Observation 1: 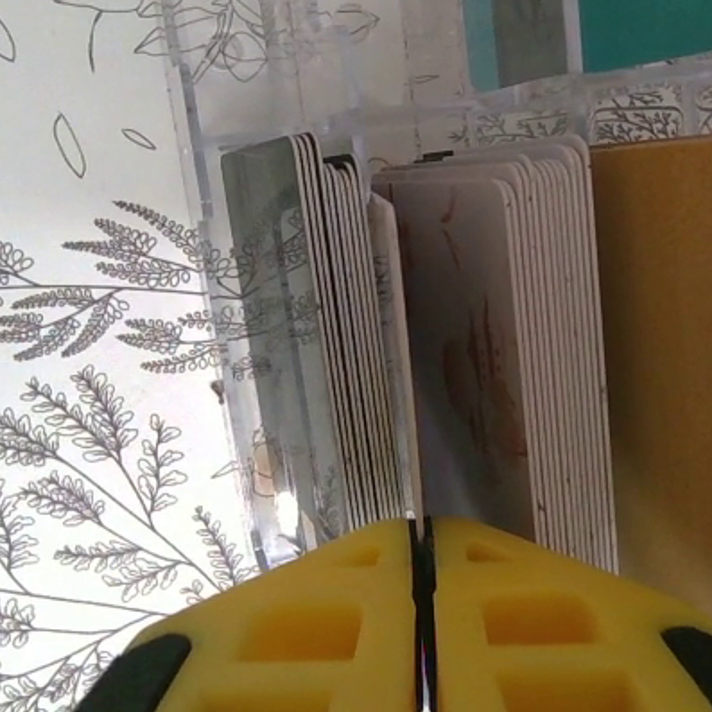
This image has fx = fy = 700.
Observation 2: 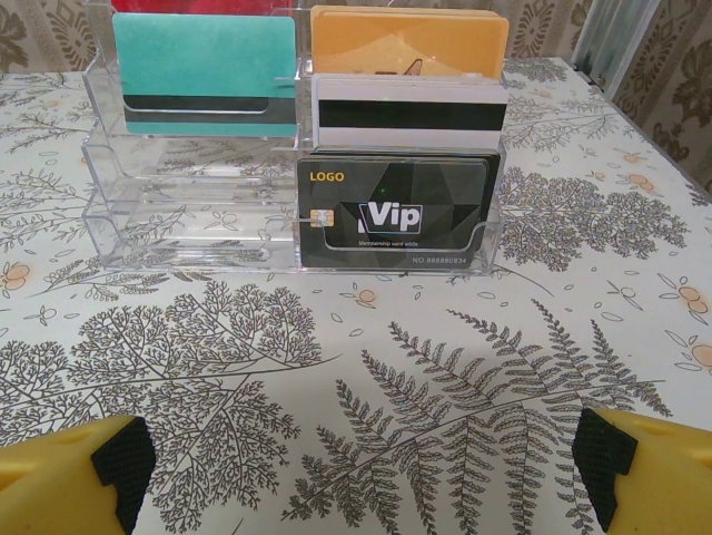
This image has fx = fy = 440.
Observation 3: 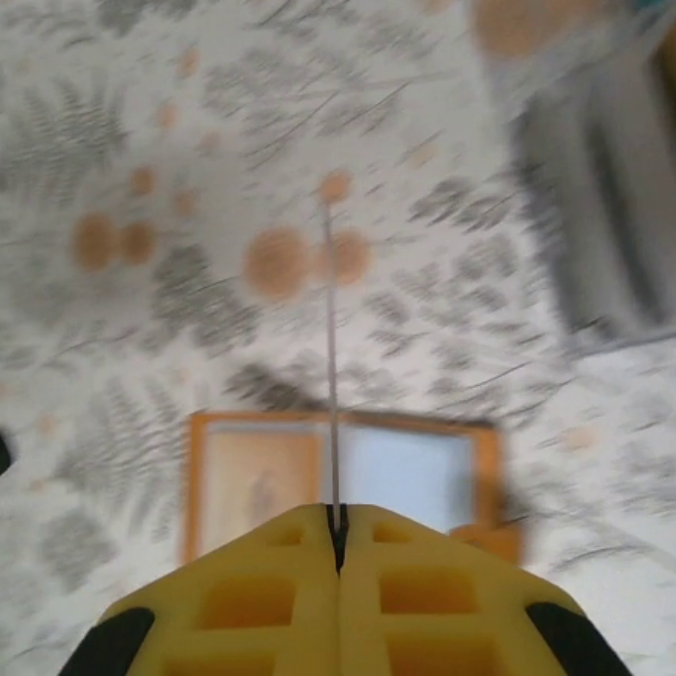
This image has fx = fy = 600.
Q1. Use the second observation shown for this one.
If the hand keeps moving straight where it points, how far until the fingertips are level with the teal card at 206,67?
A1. 6.2 in

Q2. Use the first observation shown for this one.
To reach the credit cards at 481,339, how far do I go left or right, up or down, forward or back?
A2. right: 0.3 in, up: 1.0 in, forward: 0.4 in

